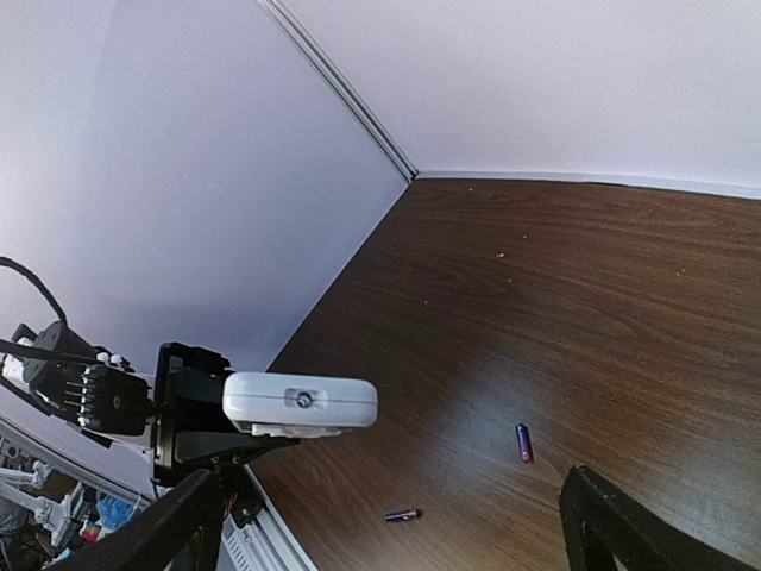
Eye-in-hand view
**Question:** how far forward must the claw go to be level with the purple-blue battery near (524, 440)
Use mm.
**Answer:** 239

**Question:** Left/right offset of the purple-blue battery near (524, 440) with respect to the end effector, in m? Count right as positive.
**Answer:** 0.15

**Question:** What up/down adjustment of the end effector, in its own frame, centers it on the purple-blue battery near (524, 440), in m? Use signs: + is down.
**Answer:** 0.23

